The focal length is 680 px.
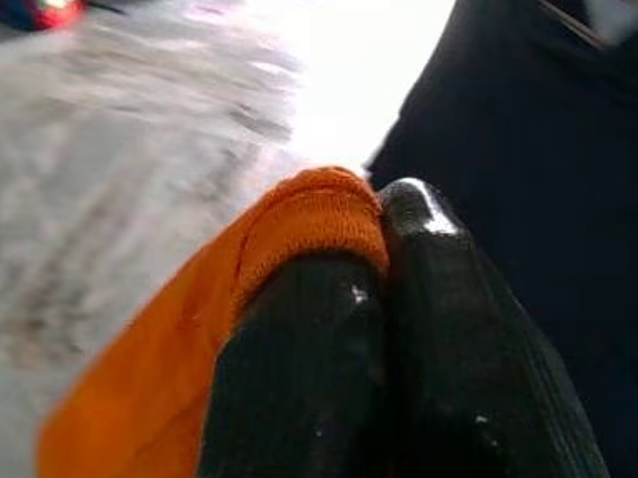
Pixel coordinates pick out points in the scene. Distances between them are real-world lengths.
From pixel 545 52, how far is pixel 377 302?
1.683 feet

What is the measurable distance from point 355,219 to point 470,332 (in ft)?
0.063

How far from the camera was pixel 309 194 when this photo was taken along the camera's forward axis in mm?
80

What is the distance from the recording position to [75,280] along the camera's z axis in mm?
1112

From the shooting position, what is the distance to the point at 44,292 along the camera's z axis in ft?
3.555

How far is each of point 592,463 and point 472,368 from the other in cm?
1.4

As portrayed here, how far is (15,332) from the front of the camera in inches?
40.15

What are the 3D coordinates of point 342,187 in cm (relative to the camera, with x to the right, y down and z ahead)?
(0.3, -0.6, 8.1)

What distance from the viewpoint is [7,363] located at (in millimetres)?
978

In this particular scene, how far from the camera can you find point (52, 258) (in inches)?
44.76

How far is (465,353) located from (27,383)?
1016 mm

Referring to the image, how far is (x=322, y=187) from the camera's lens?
0.081 metres

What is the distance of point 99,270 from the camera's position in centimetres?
113.6

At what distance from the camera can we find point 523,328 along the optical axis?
0.217 feet

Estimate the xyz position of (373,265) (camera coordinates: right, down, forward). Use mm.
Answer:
(6, 3, 72)

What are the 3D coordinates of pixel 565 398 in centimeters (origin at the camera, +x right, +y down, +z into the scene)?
(2.2, 1.5, 6.3)
